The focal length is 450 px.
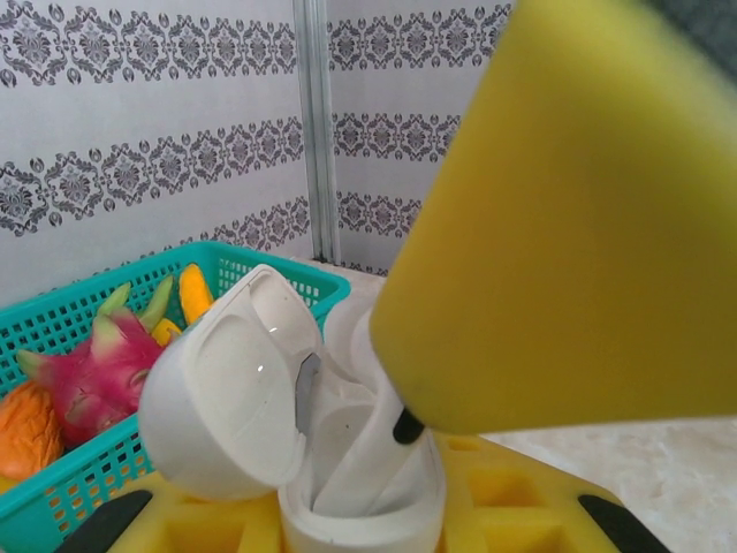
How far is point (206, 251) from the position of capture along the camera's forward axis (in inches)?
22.84

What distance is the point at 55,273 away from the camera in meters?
0.48

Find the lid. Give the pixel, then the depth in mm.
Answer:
(226, 392), 52 mm

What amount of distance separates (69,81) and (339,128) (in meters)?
0.40

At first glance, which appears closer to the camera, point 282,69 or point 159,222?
point 159,222

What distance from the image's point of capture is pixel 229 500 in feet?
0.17

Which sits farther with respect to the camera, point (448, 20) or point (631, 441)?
point (448, 20)

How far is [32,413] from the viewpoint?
36.8cm

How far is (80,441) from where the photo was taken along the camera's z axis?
0.36 m

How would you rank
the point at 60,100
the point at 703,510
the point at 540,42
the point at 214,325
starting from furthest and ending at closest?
the point at 60,100, the point at 703,510, the point at 214,325, the point at 540,42

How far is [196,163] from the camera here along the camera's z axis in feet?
1.97

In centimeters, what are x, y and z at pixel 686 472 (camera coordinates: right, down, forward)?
(26.3, 15.5, 36.1)

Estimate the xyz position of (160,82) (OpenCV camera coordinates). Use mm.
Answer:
(-238, -235, 534)

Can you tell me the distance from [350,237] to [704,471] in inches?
23.71

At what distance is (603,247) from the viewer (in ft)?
0.10

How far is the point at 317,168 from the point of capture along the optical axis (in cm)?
78.7

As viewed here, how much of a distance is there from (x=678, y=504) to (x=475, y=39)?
55.8 cm
